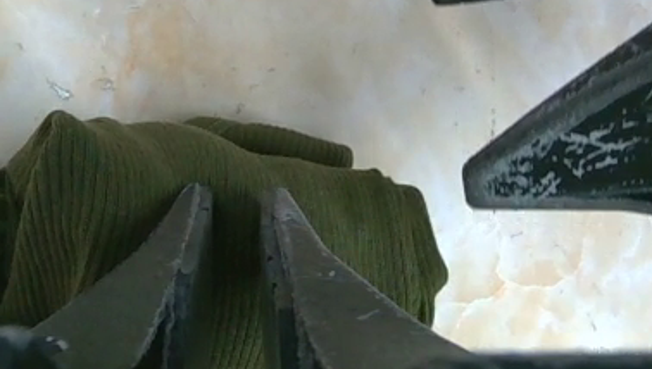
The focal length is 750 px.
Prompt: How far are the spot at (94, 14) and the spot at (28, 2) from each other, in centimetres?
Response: They're about 1.6 centimetres apart.

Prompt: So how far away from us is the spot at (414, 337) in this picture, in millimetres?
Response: Somewhere near 82 millimetres.

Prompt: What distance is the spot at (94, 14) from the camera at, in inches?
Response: About 7.0 inches.

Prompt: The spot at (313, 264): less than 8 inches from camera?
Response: yes

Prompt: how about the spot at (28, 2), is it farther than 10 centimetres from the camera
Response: yes

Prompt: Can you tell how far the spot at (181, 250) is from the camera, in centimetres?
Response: Its depth is about 10.8 centimetres.

